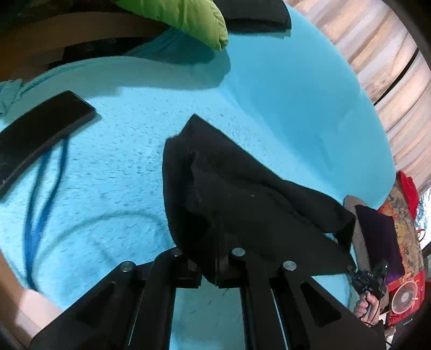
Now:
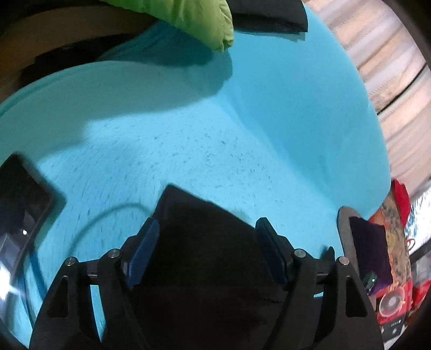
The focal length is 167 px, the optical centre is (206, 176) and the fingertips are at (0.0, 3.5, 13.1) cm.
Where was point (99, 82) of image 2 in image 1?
[126, 67]
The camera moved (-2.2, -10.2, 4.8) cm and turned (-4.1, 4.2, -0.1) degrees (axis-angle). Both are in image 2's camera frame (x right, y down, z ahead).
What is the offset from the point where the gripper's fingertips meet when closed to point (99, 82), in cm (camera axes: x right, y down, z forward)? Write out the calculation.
Same point in image 1: (126, 67)
Lens distortion: too large to triangulate
Estimated depth: about 18.7 cm
Right of the camera: about -16.5 cm
Down from the camera: about -14.5 cm
Offset = (right, down, depth) - fingertips = (-16.5, -14.5, 18.7) - (0.0, 3.5, 13.1) = (-16.5, -18.0, 5.6) cm
Would the fingertips close on that exact spot? no
